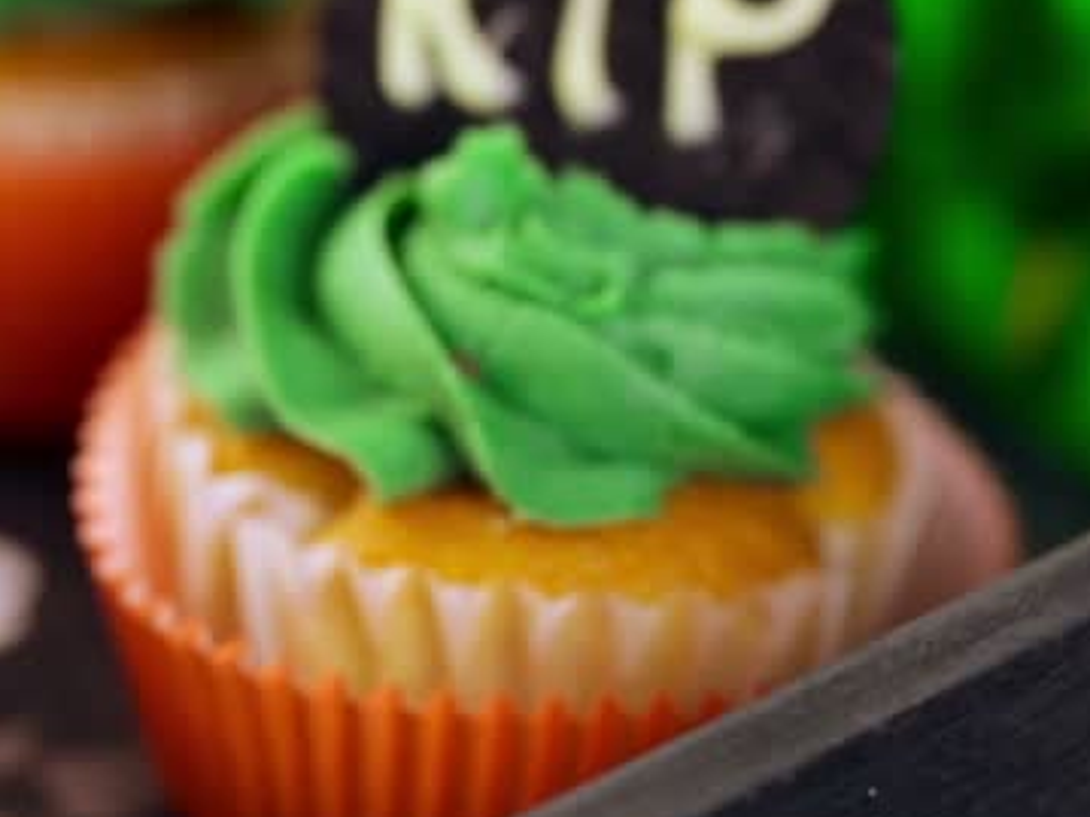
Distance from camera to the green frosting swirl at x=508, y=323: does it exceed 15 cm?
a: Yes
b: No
a

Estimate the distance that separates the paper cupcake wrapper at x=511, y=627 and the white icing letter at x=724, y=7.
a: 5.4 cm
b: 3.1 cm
a

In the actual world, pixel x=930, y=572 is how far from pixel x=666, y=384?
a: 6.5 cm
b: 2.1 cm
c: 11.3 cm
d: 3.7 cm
d

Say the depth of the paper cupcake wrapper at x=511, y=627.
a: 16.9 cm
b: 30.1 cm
b

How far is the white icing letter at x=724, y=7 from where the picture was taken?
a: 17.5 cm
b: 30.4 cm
b

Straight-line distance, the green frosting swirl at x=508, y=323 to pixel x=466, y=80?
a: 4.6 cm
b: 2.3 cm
b

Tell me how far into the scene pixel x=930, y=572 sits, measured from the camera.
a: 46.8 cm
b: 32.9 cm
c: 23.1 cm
b

